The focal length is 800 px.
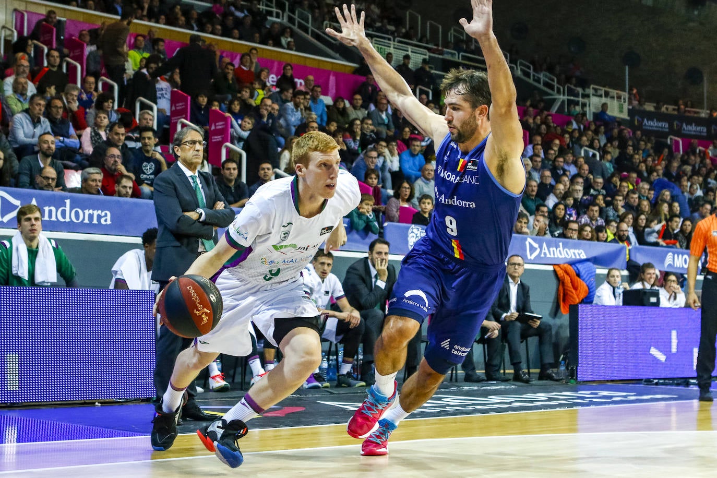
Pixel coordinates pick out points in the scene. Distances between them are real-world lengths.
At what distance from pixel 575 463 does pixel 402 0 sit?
2282cm

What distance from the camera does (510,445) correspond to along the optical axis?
4602mm

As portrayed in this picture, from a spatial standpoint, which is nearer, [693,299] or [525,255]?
[693,299]

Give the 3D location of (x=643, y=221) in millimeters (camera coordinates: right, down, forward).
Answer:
(5121, -314, 14336)

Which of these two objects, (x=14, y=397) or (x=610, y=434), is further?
(x=14, y=397)

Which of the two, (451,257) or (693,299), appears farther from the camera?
(693,299)

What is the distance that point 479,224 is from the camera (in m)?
4.17

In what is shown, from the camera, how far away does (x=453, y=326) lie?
4316 mm

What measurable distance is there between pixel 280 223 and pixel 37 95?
701 cm

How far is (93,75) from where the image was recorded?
11891 millimetres

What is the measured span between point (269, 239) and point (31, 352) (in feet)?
10.7

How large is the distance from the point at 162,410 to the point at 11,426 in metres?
1.42

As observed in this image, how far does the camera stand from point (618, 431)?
5.27 meters

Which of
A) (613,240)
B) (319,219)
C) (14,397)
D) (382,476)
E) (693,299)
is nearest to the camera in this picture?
(382,476)

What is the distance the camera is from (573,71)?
2595cm

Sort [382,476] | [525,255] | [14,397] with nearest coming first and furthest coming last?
[382,476] → [14,397] → [525,255]

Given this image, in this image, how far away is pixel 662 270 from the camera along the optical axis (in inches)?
497

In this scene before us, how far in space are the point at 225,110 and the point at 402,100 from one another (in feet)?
27.5

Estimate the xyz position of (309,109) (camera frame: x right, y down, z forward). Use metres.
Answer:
(-0.85, -2.24, 13.88)

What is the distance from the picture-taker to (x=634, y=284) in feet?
39.3

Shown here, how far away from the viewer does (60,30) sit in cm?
1327

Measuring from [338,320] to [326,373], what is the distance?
2.89 feet

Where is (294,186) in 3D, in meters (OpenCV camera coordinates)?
(-0.33, -0.27, 4.05)
